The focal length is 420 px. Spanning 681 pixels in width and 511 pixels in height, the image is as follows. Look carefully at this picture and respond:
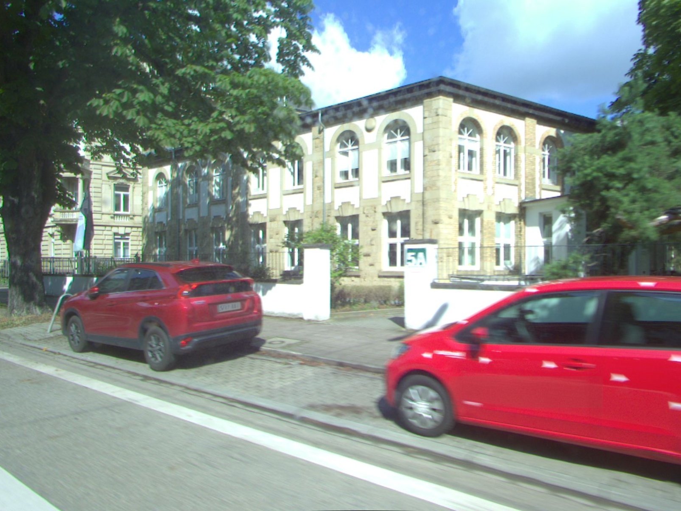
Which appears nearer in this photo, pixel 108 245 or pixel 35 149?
pixel 35 149

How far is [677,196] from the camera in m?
9.72

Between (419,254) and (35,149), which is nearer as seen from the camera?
(419,254)

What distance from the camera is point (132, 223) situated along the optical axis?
35190 millimetres

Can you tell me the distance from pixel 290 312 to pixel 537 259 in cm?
1083

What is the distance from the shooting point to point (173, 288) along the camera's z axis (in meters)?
6.56

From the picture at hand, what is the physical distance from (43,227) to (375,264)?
10.9 meters

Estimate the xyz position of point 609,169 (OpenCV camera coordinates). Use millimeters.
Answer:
(7011, -2144, 10589)

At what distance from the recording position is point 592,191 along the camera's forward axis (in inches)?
430

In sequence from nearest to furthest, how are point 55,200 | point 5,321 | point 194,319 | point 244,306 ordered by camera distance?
point 194,319, point 244,306, point 5,321, point 55,200

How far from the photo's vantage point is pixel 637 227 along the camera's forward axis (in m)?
8.38

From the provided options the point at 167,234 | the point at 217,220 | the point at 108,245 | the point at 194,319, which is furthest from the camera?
the point at 108,245

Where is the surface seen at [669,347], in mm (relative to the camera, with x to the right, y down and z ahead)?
(3236, 872, 3944)

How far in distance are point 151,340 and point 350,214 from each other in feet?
39.3

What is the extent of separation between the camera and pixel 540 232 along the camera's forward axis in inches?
656

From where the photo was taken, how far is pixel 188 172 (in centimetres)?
2502

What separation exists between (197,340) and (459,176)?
40.1 ft

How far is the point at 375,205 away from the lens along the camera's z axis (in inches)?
671

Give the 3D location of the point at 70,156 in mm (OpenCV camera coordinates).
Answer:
(-6888, -2433, 11080)

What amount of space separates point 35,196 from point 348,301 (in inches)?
368

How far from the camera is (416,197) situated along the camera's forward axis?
1593cm

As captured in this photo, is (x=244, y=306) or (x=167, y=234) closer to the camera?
(x=244, y=306)

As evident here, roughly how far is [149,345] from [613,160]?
11.8 meters
